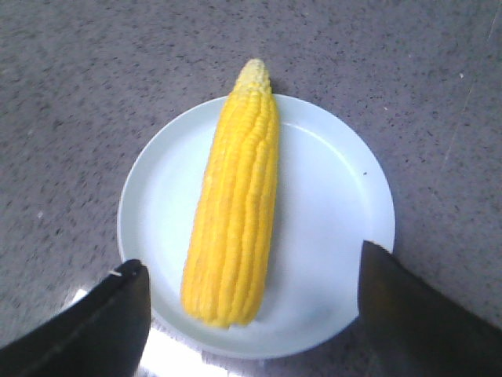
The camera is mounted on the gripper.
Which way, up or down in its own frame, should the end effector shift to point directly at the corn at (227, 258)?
down
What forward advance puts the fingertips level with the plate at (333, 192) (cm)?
15.3
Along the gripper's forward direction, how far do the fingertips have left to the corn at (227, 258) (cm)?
9.0
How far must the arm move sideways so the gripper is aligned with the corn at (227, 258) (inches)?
left: 0.6
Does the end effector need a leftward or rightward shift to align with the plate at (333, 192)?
right
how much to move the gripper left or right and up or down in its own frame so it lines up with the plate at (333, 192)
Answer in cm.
right: 5.6; down: 3.3
